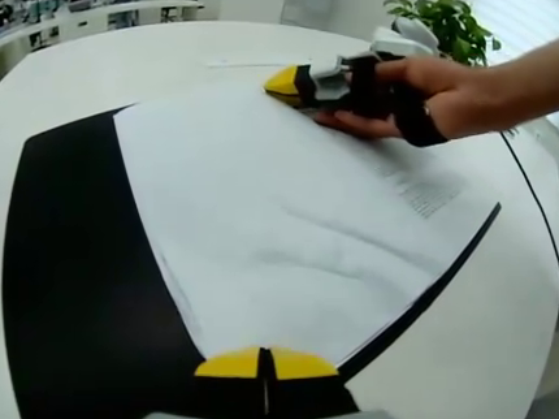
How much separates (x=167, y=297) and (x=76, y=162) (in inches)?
6.16

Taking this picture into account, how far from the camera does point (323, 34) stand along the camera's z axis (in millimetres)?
963

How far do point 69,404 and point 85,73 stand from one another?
1.575 feet

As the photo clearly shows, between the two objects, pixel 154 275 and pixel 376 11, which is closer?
pixel 154 275

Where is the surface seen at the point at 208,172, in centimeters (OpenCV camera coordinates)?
(-5.3, -2.8, 20.1)

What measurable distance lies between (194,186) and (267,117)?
0.126 m

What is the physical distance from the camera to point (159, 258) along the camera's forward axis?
14.4cm

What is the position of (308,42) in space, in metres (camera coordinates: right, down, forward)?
(0.095, -0.509, 0.722)

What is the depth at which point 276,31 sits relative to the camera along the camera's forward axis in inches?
30.62

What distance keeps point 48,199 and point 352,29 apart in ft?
10.389

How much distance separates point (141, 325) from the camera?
11.6 centimetres

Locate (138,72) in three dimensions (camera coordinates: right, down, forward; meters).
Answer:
(-0.215, -0.217, 0.348)

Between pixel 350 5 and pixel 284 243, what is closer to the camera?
pixel 284 243

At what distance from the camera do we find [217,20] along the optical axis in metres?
2.190

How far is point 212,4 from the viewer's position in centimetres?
214.1

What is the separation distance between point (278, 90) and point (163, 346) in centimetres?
27.2

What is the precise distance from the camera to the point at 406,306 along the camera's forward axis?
0.471ft

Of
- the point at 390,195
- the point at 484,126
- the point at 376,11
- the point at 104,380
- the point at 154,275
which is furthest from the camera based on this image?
the point at 376,11

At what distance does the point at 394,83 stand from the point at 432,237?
0.137 metres

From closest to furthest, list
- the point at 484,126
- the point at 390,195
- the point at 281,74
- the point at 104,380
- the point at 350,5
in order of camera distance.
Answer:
the point at 104,380 → the point at 484,126 → the point at 390,195 → the point at 281,74 → the point at 350,5

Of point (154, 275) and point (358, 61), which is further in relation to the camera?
point (358, 61)

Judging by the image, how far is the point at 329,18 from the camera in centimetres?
259.9

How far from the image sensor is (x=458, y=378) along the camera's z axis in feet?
0.399
